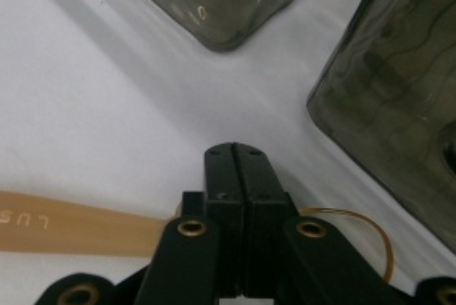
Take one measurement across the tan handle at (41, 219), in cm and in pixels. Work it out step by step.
Actual size ≈ 1.6 cm
Edges: (40, 252), (42, 197)
Size in the image = sqrt((42 - 40)^2 + (252 - 197)^2) = 55 px
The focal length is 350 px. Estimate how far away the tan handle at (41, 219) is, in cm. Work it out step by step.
Distance = focal length * actual size / size in the image = 350 * 1.6 / 55 = 10.2 cm
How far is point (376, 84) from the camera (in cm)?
8.5
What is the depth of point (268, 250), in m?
0.073
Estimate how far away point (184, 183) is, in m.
0.115
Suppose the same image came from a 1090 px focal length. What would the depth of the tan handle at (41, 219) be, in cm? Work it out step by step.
Distance = focal length * actual size / size in the image = 1090 * 1.6 / 55 = 31.7 cm
